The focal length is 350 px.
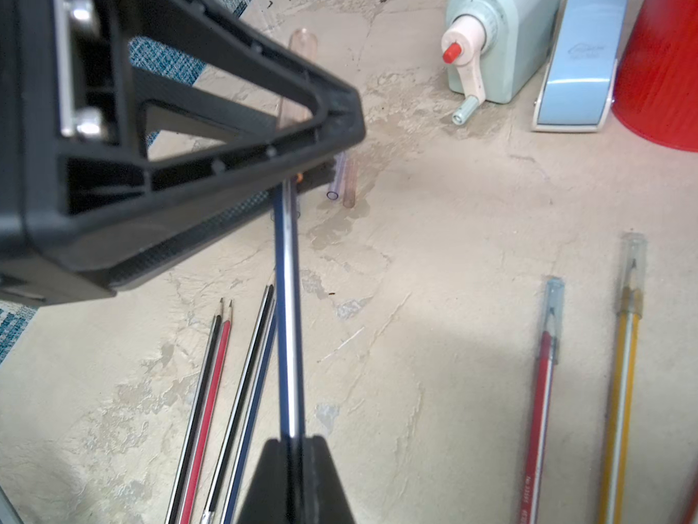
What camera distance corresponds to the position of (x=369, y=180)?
1.008 feet

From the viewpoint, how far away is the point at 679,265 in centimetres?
21.9

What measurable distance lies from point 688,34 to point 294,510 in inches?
11.04

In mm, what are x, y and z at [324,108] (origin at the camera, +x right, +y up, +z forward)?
(-8, 43, 106)

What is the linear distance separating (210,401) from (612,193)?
0.296m

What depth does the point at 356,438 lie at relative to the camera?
0.214 metres

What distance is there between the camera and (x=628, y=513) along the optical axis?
0.175 m

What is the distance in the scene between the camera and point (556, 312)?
0.724ft

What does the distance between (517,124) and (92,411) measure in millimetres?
414

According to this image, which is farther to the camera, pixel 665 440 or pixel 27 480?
pixel 27 480

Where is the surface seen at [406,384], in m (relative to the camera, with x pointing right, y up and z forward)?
(0.033, -0.070, 0.222)

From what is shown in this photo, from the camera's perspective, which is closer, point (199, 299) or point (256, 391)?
point (256, 391)

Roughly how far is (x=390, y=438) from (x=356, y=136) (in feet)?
0.546

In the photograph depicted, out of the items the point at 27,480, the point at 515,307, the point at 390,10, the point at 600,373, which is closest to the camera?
the point at 600,373

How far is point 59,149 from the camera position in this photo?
0.058 meters

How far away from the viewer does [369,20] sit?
42.6cm

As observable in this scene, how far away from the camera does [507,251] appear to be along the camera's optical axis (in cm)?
24.6

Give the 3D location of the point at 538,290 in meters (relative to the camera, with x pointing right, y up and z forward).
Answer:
(0.111, -0.016, 0.230)

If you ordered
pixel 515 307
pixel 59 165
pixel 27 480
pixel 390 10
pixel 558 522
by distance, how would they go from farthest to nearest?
pixel 390 10, pixel 27 480, pixel 515 307, pixel 558 522, pixel 59 165

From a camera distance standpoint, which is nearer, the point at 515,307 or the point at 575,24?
the point at 515,307

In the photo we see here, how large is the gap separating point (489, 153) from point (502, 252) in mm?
82

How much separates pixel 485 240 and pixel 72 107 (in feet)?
0.790

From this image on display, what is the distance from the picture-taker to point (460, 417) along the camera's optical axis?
0.207 meters
